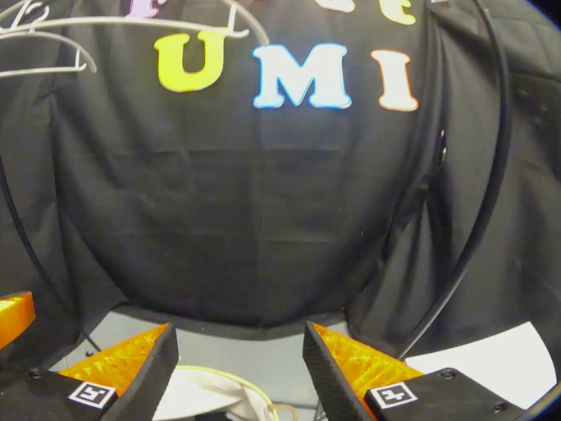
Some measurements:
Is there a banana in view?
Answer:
No, there is no banana in view.
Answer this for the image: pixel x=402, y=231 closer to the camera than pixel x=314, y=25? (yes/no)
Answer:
No.
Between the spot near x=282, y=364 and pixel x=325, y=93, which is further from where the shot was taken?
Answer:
The spot near x=282, y=364.
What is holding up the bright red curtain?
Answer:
The curtain is black, and its support isn't clear.
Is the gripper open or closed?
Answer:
The gripper is open.
